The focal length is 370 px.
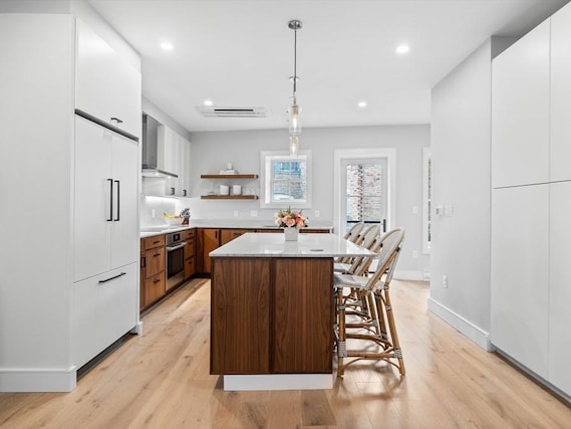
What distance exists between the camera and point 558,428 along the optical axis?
1852 mm

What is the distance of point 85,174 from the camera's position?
98.5 inches

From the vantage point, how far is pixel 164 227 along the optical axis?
550 cm

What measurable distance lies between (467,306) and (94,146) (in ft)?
10.9

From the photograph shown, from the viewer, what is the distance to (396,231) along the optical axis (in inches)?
104

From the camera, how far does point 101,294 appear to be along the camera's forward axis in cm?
272

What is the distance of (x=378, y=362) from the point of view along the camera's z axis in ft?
8.91

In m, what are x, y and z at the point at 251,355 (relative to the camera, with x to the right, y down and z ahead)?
(-0.21, 0.86, 2.27)

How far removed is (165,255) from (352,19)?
3307mm

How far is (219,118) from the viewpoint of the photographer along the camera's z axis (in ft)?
18.4

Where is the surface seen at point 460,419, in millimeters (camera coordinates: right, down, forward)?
(933, 1092, 1946)

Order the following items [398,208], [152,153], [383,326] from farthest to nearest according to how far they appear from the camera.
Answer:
1. [398,208]
2. [152,153]
3. [383,326]

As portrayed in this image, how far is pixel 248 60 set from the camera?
356 centimetres

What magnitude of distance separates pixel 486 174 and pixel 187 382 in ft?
9.10

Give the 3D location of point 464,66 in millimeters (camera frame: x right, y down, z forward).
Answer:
(1699, -1402, 3463)

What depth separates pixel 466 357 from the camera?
9.24 ft

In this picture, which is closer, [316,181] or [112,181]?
[112,181]

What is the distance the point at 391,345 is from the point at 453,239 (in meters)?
1.49

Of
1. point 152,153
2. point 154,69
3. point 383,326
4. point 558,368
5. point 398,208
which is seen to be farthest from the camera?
point 398,208

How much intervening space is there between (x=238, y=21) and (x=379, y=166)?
4.02 m

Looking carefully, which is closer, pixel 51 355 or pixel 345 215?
pixel 51 355

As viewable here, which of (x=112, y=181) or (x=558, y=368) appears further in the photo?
(x=112, y=181)

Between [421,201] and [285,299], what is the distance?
4.47 m
